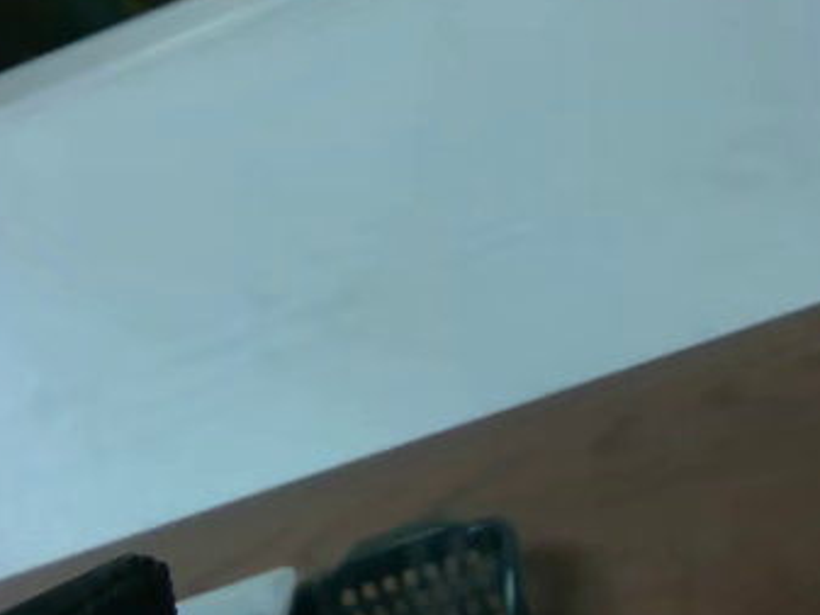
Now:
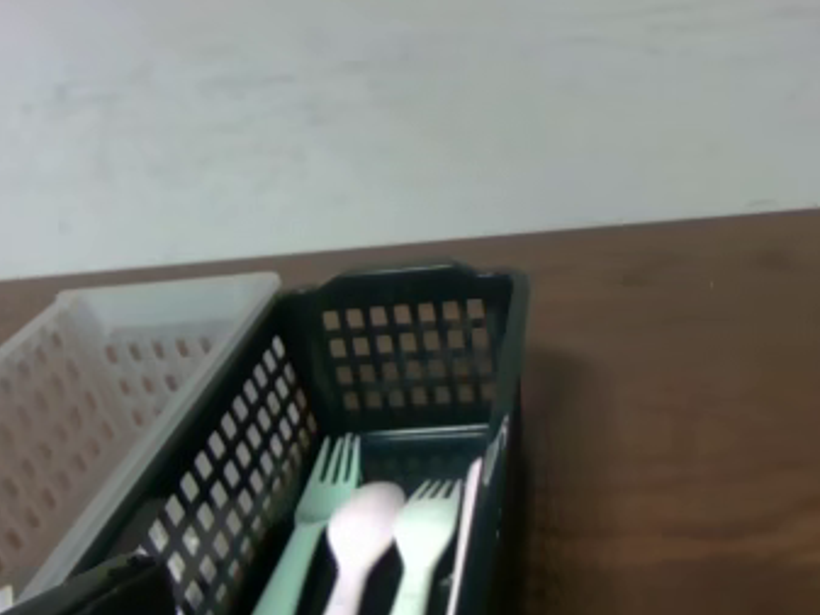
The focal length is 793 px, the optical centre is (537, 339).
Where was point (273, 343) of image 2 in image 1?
out of view
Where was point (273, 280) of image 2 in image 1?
[290, 575]
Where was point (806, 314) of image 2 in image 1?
[762, 454]
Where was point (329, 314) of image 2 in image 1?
[347, 593]
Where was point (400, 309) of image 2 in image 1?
[407, 573]
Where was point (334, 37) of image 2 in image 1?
[279, 293]
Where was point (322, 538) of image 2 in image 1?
out of view
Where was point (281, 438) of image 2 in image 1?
out of view
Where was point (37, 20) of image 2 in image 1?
[4, 344]
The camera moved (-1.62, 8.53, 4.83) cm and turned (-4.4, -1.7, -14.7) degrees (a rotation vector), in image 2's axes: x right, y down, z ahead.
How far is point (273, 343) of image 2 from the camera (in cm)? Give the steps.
Same point in image 1: out of view, so can't triangulate
Depth by eye ≈ 36.3 cm
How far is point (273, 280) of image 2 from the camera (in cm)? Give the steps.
Same point in image 1: (290, 575)
Lens distortion: small
Without the rotation = (290, 575) rotated by (4.4, 1.7, 14.7) degrees = (277, 444)
Shift in y = 444 - 280 = 164 px
Pixels from centre = 444 - 339 = 105 px
Depth = (focal length * move down - pixels from centre * move ahead) / shift = (793 * 8.53 - 105 * 4.83) / 164 = (6764.29 - 507.15) / 164 = 6257.14 / 164 = 38.2 cm
